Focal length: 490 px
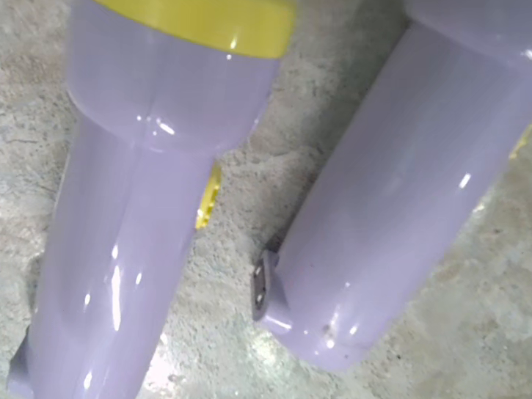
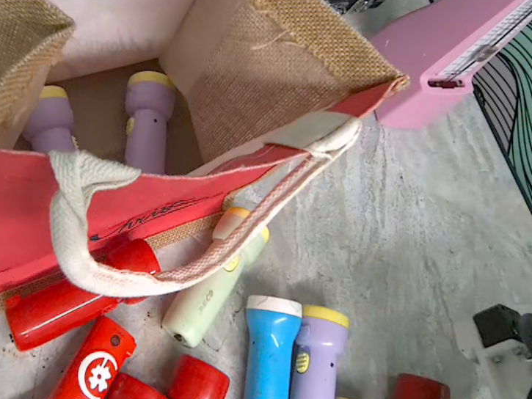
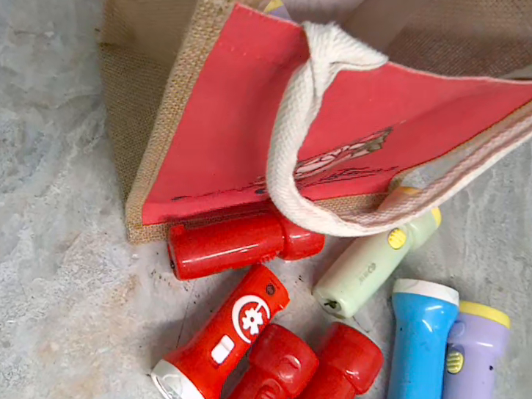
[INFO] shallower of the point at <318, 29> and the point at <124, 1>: The point at <318, 29>.
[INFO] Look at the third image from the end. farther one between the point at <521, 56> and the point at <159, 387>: The point at <159, 387>.
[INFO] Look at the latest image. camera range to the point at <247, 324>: 0.369 m.
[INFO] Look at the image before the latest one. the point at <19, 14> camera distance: 0.217 m.
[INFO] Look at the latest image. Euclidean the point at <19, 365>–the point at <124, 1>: 0.258 m.
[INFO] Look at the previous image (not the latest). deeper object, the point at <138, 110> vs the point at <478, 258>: The point at <478, 258>.
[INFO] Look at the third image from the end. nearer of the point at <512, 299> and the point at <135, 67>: The point at <135, 67>.
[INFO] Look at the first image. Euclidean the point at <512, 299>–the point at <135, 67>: 0.171 m.
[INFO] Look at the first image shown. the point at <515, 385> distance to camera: 0.227 m.
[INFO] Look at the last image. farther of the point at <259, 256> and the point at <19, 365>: The point at <259, 256>.
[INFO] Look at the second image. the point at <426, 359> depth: 0.561 m.
